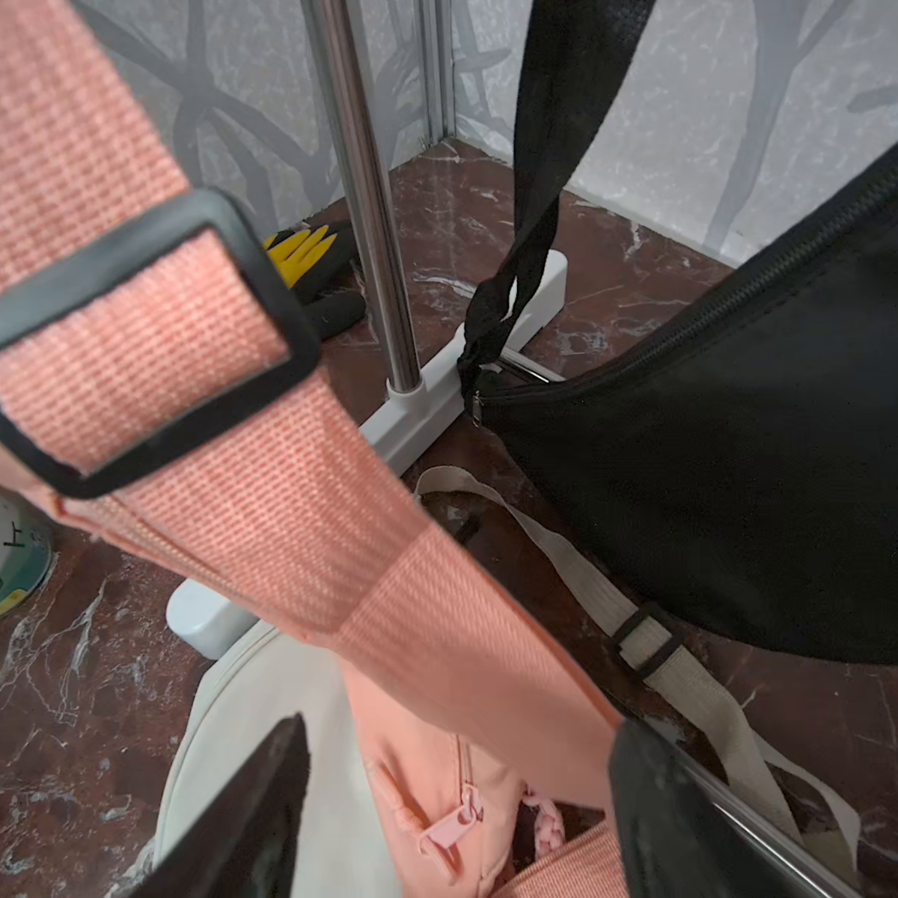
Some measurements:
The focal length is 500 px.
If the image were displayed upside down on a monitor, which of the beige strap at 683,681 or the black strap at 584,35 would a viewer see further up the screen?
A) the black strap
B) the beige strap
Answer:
B) the beige strap
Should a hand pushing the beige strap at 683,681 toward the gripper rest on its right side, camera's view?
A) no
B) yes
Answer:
B) yes
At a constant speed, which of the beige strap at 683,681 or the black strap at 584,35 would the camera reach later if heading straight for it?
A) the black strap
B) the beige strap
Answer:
B) the beige strap
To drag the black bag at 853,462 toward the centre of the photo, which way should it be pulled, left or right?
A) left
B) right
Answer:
A) left
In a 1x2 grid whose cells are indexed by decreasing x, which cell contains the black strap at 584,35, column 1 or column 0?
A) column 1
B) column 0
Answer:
B) column 0
